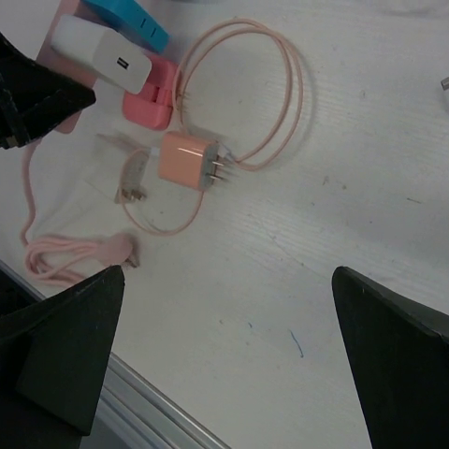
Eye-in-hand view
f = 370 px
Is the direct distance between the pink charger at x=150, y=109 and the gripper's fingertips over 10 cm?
yes
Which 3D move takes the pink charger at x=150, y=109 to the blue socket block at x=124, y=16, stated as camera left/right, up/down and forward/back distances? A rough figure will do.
0 cm to the left, 4 cm up and 8 cm back
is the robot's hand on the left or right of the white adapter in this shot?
right
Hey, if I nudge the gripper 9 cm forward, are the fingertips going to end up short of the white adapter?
yes
